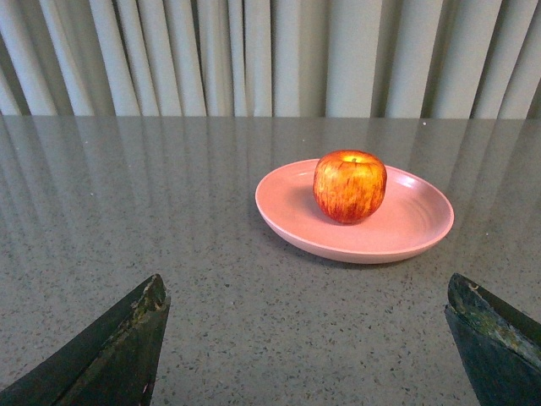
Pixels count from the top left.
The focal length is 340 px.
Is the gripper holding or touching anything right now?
No, there is nothing between the gripper's fingers.
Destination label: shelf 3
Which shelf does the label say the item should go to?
The label says it should go to shelf 3.
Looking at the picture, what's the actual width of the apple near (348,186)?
It measures about 6.7cm.
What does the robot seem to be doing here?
It may be about to pick up the apple from the pink plate or to have just put it there, but one photo doesn't show which.
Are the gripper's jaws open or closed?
The gripper is open, with its two fingers spread wide apart.
